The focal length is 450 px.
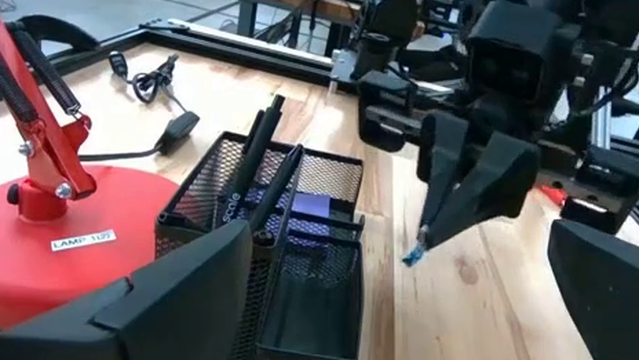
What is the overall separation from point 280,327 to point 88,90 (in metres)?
0.41

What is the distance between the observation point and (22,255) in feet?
0.90

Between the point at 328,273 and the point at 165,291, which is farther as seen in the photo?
the point at 328,273

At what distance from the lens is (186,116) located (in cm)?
47.9

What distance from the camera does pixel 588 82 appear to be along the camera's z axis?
9.82 inches

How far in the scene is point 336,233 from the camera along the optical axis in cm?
32.1

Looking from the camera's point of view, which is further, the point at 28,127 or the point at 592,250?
the point at 28,127

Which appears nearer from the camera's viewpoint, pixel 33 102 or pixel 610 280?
pixel 610 280

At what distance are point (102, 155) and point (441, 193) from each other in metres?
0.33

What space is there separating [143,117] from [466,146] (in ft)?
1.23

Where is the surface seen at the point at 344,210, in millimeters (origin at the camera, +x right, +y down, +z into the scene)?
(24, 28, 410)

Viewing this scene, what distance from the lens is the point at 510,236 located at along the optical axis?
43.3 centimetres

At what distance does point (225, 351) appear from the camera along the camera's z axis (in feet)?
0.31

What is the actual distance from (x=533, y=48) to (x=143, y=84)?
467mm

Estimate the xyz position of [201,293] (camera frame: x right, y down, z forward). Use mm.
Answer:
(-21, 20, 83)

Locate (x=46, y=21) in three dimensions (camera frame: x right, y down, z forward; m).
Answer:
(-0.336, -0.197, 0.582)

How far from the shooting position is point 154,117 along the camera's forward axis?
1.696ft

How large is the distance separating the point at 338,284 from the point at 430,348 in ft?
0.25

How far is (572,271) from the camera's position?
9.3 centimetres

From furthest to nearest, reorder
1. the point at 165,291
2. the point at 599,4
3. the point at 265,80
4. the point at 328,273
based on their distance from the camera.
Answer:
the point at 265,80 → the point at 328,273 → the point at 599,4 → the point at 165,291

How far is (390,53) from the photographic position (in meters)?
0.71

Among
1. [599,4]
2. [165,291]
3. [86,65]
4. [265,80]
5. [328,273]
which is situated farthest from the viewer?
[265,80]

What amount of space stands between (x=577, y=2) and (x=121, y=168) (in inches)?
13.94
